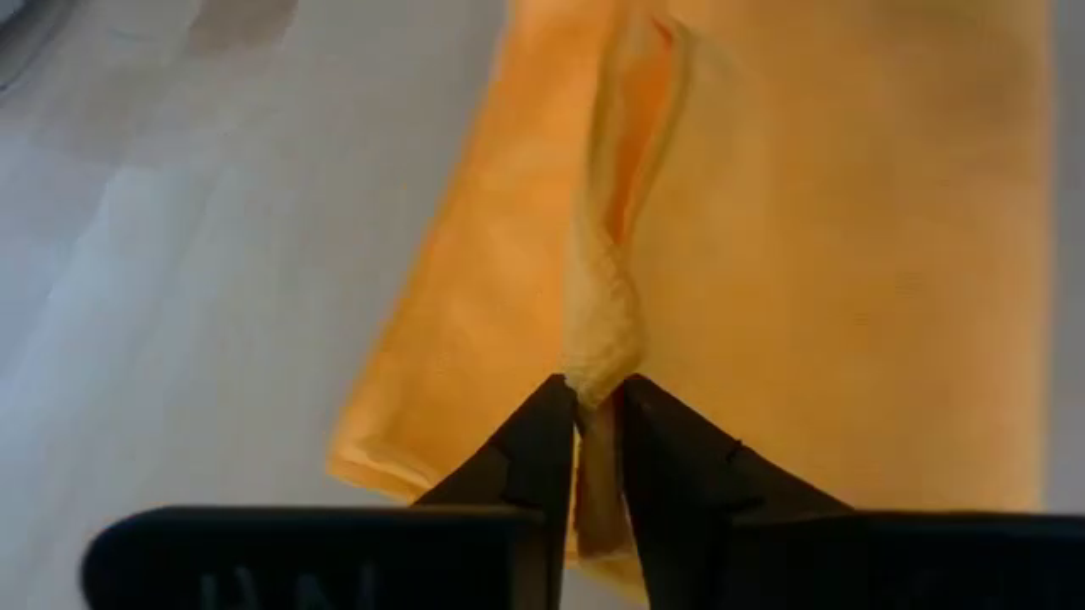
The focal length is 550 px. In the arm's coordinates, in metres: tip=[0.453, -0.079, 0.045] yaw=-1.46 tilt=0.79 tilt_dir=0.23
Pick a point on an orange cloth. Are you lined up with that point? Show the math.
Orange cloth: at (743, 219)
Going straight down, the gripper lands at: (605, 450)
Offset right in the image ≈ 0.043 m
Offset up in the image ≈ 0.063 m
Image right, in the arm's axes = (cos(yaw), sin(yaw)) = (cos(-1.46), sin(-1.46)) = (0.111, -0.994)
Image up, in the arm's axes = (-sin(yaw), cos(yaw)) = (0.994, 0.111)
Move = offset right × image right + offset up × image up = 0.043 × (0.111, -0.994) + 0.063 × (0.994, 0.111) = (0.067, -0.036) m
New position = tip + move = (0.453, -0.079) + (0.067, -0.036) = (0.520, -0.115) m
Length of the move = √(0.067² + (-0.036)²) = 0.076 m
Lined up (within 0.02 m)? 0.076 ≥ 0.02, so no
